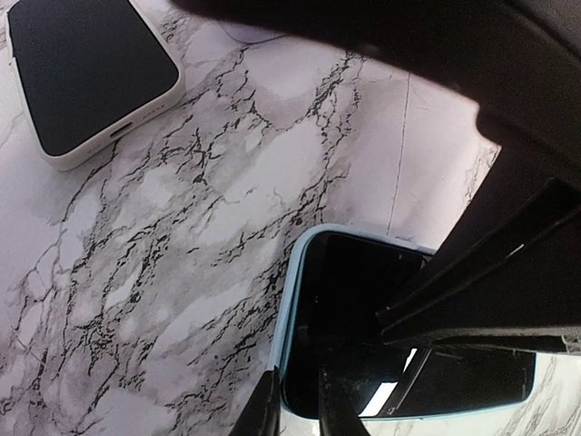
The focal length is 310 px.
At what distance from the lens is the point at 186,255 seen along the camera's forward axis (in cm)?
11.3

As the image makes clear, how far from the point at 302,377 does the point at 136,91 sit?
13.1 centimetres

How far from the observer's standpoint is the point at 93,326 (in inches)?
3.83

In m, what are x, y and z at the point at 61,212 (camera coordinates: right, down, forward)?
(-0.099, -0.005, 0.103)

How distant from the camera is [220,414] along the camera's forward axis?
3.98 inches

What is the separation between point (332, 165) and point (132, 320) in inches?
4.21

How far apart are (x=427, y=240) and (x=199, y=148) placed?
114mm

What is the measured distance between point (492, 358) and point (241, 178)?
143 millimetres

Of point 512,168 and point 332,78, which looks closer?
point 512,168

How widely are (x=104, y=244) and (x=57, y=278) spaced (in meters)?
0.026

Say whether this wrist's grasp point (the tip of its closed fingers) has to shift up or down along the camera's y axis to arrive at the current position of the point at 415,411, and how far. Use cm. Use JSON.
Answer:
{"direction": "down", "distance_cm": 2.1}

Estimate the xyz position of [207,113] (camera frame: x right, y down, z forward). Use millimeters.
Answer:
(-40, -50, 129)

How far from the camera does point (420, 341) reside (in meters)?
0.086

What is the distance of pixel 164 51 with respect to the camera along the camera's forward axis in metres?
0.118

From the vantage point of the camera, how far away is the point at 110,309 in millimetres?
101

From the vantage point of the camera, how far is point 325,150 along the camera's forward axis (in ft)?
0.452

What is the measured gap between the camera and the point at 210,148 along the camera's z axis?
12.5cm

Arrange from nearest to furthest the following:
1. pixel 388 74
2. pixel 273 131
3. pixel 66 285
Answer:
pixel 66 285 → pixel 273 131 → pixel 388 74

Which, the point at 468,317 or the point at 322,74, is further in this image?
the point at 322,74

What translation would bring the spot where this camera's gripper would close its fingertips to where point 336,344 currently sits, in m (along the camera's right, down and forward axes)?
(0.013, -0.011, 0.008)

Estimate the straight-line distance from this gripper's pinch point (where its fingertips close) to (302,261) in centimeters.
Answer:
4.3

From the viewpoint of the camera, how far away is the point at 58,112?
0.329 ft

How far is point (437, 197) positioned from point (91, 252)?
0.535ft

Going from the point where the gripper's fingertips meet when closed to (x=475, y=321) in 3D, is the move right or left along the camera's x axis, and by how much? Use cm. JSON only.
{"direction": "right", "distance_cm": 4.2}

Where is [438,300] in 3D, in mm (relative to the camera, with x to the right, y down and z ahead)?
(42, 22, 81)

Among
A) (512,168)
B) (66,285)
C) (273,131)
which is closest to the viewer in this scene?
(512,168)

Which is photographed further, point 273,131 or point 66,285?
point 273,131
